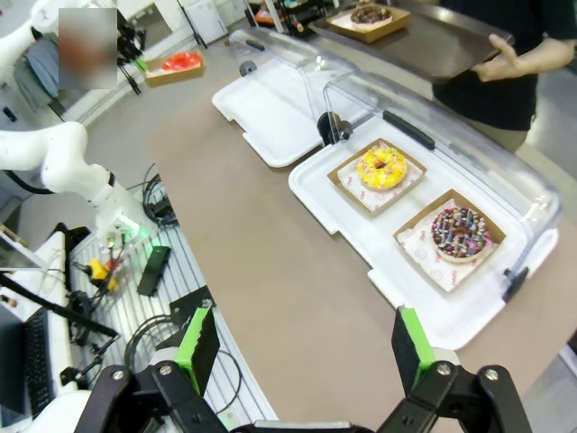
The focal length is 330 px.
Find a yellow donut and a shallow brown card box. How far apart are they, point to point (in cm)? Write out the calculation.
Yellow donut: pixel (381, 169), depth: about 58.4 cm
Shallow brown card box: pixel (334, 176), depth: about 61.7 cm
Offset in the image plane: about 8.7 cm
Depth offset = 61.7 - 58.4 = 3.3 cm
Straight-line distance = sqrt(offset in the image plane^2 + depth offset^2) = sqrt(8.7^2 + 3.3^2) = 9.3 cm
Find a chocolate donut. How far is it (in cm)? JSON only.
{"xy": [460, 232], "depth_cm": 45.8}
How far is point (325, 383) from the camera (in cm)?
44.1
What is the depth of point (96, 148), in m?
3.065
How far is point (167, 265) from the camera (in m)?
0.865
